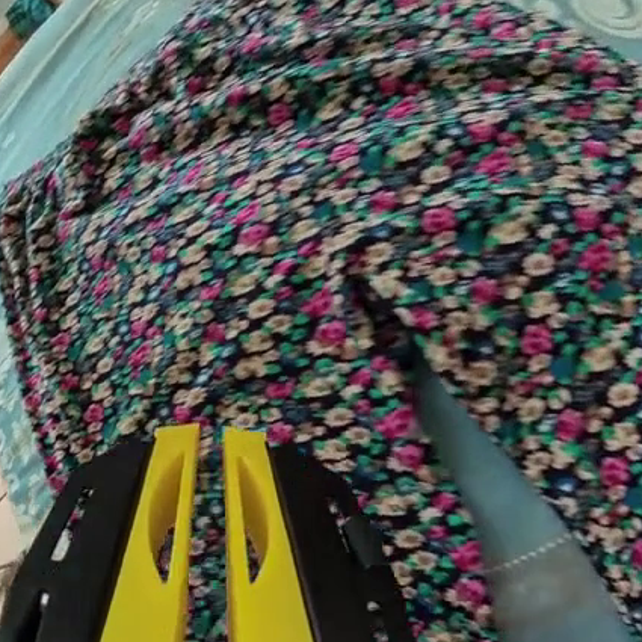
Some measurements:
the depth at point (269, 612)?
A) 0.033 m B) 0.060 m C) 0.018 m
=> B
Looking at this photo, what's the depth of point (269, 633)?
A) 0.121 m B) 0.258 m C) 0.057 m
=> C
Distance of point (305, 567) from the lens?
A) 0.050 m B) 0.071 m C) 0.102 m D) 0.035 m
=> B
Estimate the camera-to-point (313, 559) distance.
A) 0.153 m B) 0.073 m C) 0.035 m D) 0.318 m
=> B
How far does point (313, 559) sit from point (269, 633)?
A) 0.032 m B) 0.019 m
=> B
